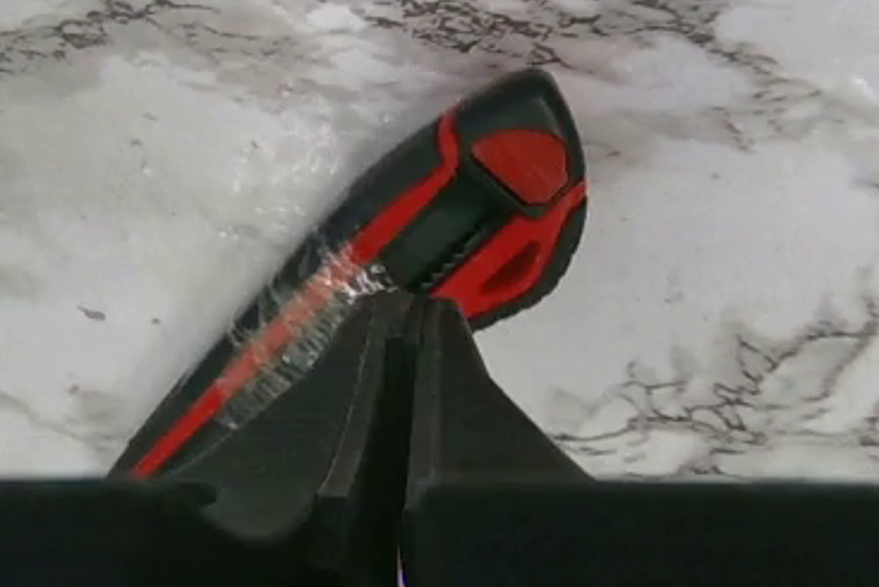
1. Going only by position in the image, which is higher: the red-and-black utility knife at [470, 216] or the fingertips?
the red-and-black utility knife at [470, 216]
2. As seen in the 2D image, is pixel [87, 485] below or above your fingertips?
below
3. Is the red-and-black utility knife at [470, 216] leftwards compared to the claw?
no
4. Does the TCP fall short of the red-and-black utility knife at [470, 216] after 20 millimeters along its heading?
yes
